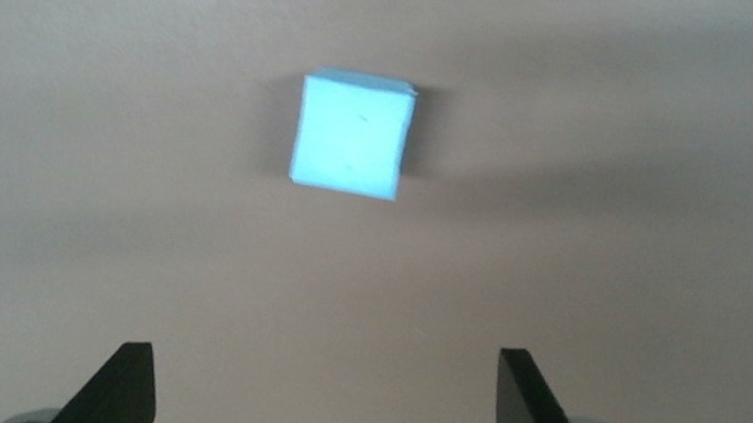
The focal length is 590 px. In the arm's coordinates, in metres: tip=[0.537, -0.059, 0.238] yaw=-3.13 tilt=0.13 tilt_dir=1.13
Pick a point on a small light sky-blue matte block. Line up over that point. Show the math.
Small light sky-blue matte block: pixel (356, 116)
Where the gripper would land: (367, 183)
Offset right in the image ≈ -0.002 m
Offset up in the image ≈ 0.053 m
Image right, in the arm's axes = (cos(yaw), sin(yaw)) = (cos(-3.13), sin(-3.13)) = (-1.000, -0.012)
Image up, in the arm's axes = (-sin(yaw), cos(yaw)) = (0.012, -1.000)
Move = offset right × image right + offset up × image up = -0.002 × (-1.000, -0.012) + 0.053 × (0.012, -1.000) = (0.003, -0.053) m
Goal = tip + move = (0.537, -0.059) + (0.003, -0.053) = (0.540, -0.112) m
Length of the move = √(0.003² + (-0.053)²) = 0.053 m
Already lined up (within 0.02 m)? 0.053 ≥ 0.02, so no
